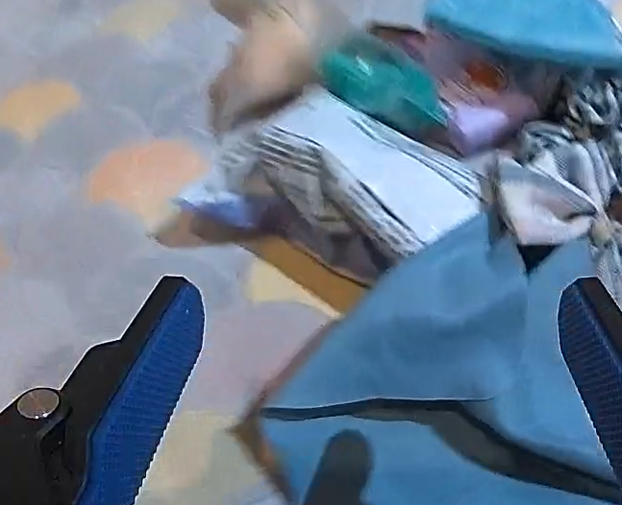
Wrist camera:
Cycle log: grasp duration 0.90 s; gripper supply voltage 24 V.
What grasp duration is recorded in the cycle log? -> 0.90 s
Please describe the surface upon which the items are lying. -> The items are lying on a pale grey surface patterned with rounded patches of orange, yellow and other muted colours.
which one is more distant the spot at (106, 374) or the blue cloth at (449, 410) -> the blue cloth at (449, 410)
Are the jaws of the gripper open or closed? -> Open
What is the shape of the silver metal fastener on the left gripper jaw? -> Round
From this vantage point, how far off is the spot at (547, 377)? -> ~6.6 in
